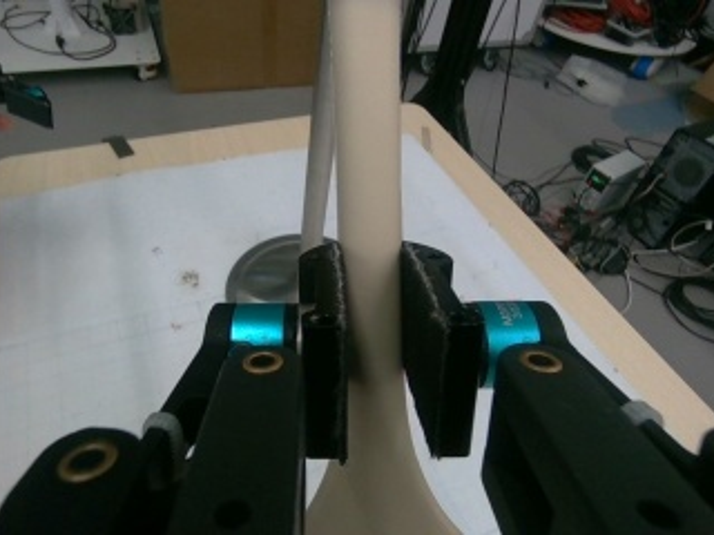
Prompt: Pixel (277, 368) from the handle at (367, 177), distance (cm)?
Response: approx. 4.1 centimetres

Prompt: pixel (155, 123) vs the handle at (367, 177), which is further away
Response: pixel (155, 123)

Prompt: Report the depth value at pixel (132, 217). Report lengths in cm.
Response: approx. 49.7 centimetres

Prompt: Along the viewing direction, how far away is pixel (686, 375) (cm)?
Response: approx. 135.6 centimetres

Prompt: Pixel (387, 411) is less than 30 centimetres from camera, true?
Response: yes

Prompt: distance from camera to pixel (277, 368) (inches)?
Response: approx. 2.6 inches

